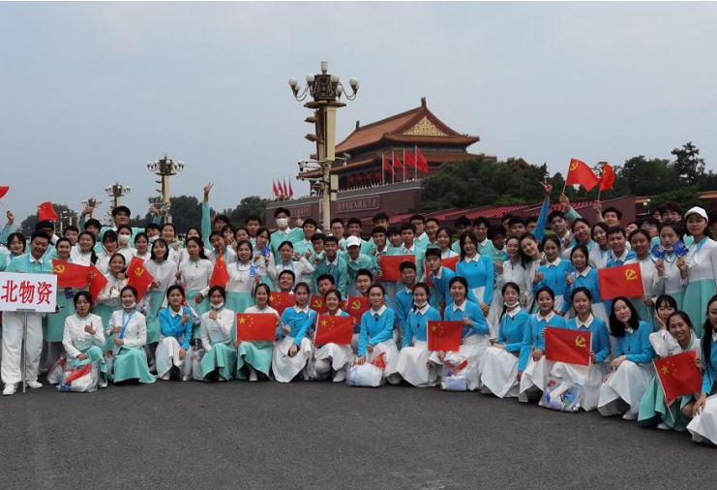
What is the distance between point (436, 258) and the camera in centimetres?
710

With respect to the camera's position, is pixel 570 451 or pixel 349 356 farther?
pixel 349 356

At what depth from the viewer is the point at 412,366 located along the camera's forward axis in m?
6.73

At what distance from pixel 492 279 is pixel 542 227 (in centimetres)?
134

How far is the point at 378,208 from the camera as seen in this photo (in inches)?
1517

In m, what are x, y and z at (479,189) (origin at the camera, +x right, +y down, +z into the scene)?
(5.93, -2.73, 32.69)

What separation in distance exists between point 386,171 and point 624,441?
4061 centimetres

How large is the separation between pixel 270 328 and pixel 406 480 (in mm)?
3548

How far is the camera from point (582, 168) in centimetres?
939

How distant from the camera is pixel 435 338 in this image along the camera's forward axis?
6715 mm

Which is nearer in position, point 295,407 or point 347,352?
point 295,407

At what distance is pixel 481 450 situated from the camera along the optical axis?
14.5 ft

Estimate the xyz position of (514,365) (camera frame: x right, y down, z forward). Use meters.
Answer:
(1.44, 1.11, 6.17)

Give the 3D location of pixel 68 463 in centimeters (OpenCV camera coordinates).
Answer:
(-181, 136, 417)

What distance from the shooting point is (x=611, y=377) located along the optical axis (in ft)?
17.6

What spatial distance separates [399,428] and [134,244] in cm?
508

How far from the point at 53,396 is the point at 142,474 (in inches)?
106

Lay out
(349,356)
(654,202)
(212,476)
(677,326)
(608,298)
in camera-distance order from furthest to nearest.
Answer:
(654,202)
(349,356)
(608,298)
(677,326)
(212,476)

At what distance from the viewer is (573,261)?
6.40m

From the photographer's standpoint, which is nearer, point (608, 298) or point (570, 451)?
point (570, 451)

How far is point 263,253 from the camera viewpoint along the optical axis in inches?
324

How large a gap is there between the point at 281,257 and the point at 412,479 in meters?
4.78

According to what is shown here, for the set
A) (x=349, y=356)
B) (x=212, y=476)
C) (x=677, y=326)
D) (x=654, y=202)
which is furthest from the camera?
(x=654, y=202)
